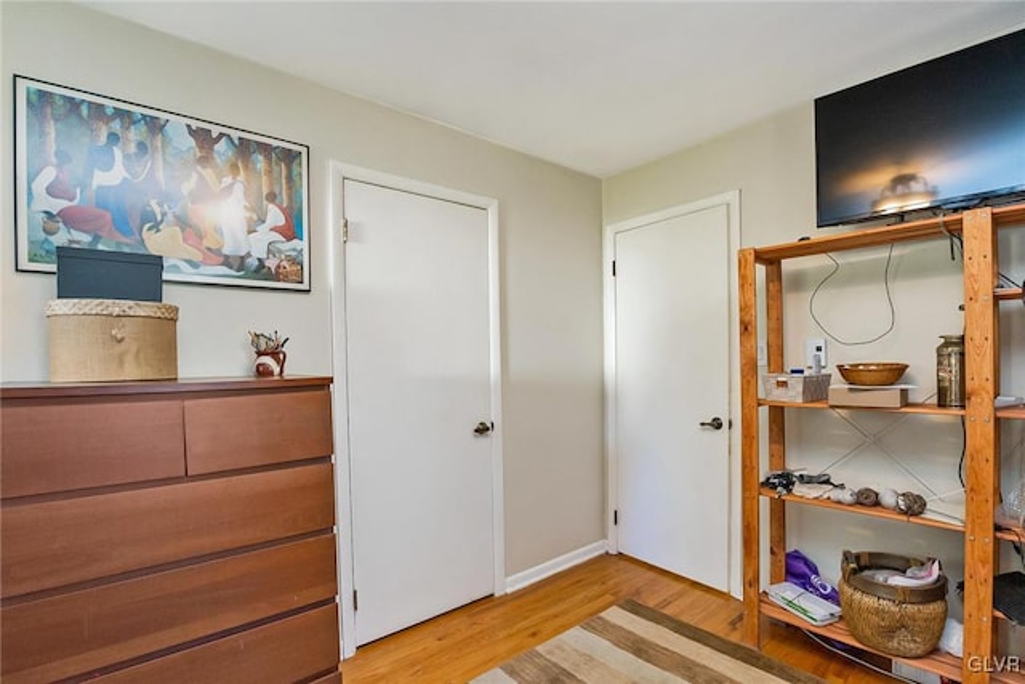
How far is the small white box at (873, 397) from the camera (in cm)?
181.0
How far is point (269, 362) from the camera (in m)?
1.783
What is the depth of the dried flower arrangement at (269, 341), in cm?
185.1
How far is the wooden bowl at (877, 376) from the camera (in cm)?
183.4
